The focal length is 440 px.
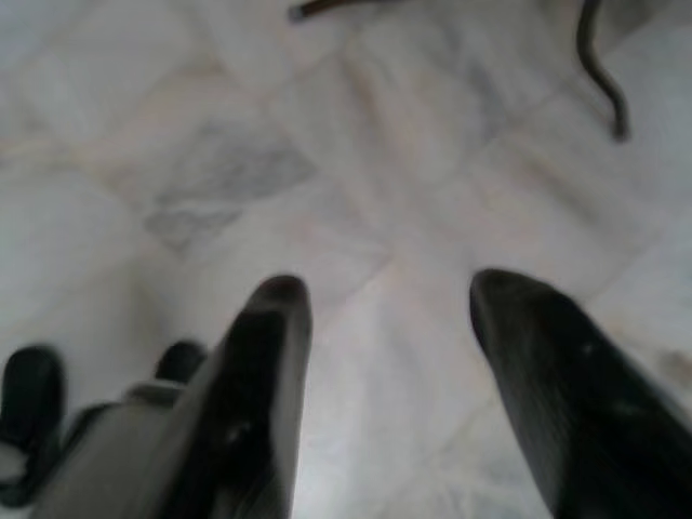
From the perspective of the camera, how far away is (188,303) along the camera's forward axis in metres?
0.633

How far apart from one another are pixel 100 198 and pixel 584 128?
864 millimetres

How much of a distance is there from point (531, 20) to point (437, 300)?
598 mm

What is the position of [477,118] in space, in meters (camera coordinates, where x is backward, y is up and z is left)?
(-0.815, 0.257, -0.246)

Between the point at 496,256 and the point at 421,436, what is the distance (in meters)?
0.330

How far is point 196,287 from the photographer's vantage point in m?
0.638

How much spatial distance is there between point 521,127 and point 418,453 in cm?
61.3

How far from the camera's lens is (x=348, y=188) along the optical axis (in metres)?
0.708

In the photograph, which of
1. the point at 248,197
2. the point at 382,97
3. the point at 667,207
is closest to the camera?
the point at 248,197

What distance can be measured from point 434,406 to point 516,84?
2.019ft

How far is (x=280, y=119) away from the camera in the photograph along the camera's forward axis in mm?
699

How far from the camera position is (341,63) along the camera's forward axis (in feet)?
2.478

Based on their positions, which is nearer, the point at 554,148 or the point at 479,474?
the point at 479,474

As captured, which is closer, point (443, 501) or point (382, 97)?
point (443, 501)

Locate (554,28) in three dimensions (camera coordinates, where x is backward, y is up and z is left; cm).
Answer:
(-86.2, 45.1, -41.3)

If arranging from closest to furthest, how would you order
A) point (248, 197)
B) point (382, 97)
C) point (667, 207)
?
point (248, 197) < point (382, 97) < point (667, 207)

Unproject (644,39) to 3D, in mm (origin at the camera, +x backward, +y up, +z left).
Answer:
(-885, 440, -607)

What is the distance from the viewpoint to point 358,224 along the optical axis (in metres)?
0.702

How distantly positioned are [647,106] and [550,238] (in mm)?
351

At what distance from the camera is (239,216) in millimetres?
664

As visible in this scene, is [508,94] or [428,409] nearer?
[428,409]

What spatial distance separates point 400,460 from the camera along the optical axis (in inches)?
26.23

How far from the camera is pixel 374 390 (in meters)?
0.671
